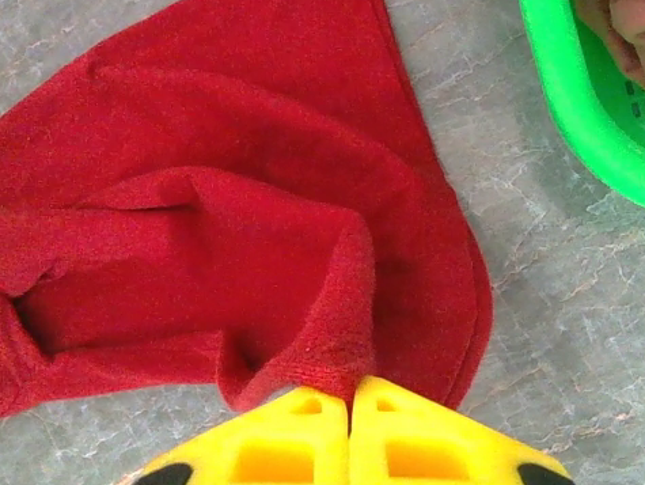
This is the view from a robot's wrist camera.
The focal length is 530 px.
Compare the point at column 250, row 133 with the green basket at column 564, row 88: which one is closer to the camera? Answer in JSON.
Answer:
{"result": "green basket at column 564, row 88"}
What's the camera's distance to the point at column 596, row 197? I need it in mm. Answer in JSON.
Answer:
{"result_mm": 267}
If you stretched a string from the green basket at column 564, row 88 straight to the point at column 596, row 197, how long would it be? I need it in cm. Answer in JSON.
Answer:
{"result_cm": 10.2}
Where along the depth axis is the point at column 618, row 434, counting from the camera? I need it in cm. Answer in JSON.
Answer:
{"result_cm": 26.5}
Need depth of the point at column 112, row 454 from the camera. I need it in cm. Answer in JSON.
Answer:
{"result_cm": 37.2}
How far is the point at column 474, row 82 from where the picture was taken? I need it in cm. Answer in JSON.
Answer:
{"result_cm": 28.9}
